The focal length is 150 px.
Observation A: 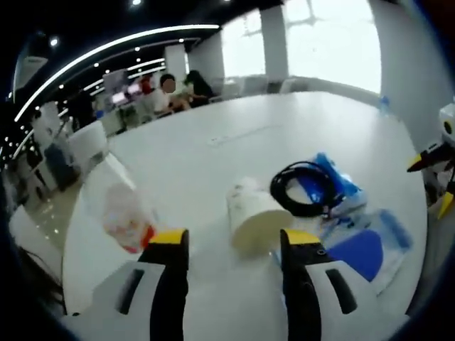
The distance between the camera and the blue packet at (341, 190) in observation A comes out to 0.195 metres.
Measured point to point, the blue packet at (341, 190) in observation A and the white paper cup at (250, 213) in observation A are 0.169 metres apart.
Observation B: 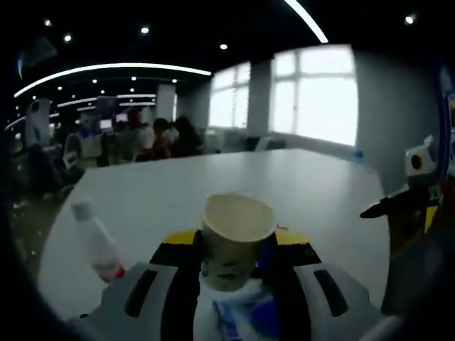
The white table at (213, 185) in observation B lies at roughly 0.606 metres from the camera.
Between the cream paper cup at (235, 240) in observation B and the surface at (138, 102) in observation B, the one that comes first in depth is the cream paper cup at (235, 240) in observation B.
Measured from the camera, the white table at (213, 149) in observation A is 0.392 metres away.
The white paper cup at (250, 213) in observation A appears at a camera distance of 0.134 metres.
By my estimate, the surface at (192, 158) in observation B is 1.043 metres from the camera.
